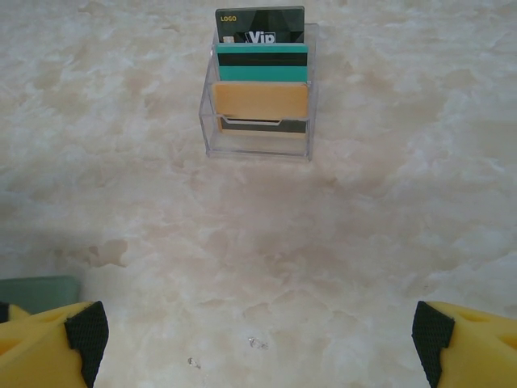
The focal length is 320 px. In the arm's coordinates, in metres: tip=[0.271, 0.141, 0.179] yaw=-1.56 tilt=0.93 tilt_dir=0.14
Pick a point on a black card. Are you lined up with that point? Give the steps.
Black card: at (271, 24)
Where the gripper would land, going straight down: (294, 341)
Offset right in the picture ≈ -0.003 m
Offset up in the picture ≈ 0.271 m
Picture right, in the arm's axes = (cos(yaw), sin(yaw)) = (cos(-1.56), sin(-1.56)) = (0.011, -1.000)
Picture up, in the arm's axes = (-sin(yaw), cos(yaw)) = (1.000, 0.011)
Move = offset right × picture right + offset up × picture up = -0.003 × (0.011, -1.000) + 0.271 × (1.000, 0.011) = (0.271, 0.006) m
Target = tip + move = (0.271, 0.141) + (0.271, 0.006) = (0.542, 0.147) m
Length of the move = √(0.271² + 0.006²) = 0.271 m
Lined up (within 0.02 m)? 0.271 ≥ 0.02, so no
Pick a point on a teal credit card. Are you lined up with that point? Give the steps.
Teal credit card: at (277, 62)
Where the gripper would land, going straight down: (294, 341)
Offset right in the picture ≈ 0.000 m
Offset up in the picture ≈ 0.234 m
Picture right, in the arm's axes = (cos(yaw), sin(yaw)) = (cos(-1.56), sin(-1.56)) = (0.011, -1.000)
Picture up, in the arm's axes = (-sin(yaw), cos(yaw)) = (1.000, 0.011)
Move = offset right × picture right + offset up × picture up = 0.000 × (0.011, -1.000) + 0.234 × (1.000, 0.011) = (0.234, 0.003) m
Target = tip + move = (0.271, 0.141) + (0.234, 0.003) = (0.505, 0.144) m
Length of the move = √(0.234² + 0.003²) = 0.234 m
Lined up (within 0.02 m)? 0.234 ≥ 0.02, so no
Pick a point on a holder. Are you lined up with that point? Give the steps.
Holder: at (257, 116)
Where the gripper would land, going straight down: (294, 341)
Offset right in the picture ≈ -0.024 m
Offset up in the picture ≈ 0.197 m
Picture right, in the arm's axes = (cos(yaw), sin(yaw)) = (cos(-1.56), sin(-1.56)) = (0.011, -1.000)
Picture up, in the arm's axes = (-sin(yaw), cos(yaw)) = (1.000, 0.011)
Move = offset right × picture right + offset up × picture up = -0.024 × (0.011, -1.000) + 0.197 × (1.000, 0.011) = (0.197, 0.026) m
Target = tip + move = (0.271, 0.141) + (0.197, 0.026) = (0.468, 0.167) m
Length of the move = √(0.197² + 0.026²) = 0.199 m
Lined up (within 0.02 m)? 0.199 ≥ 0.02, so no
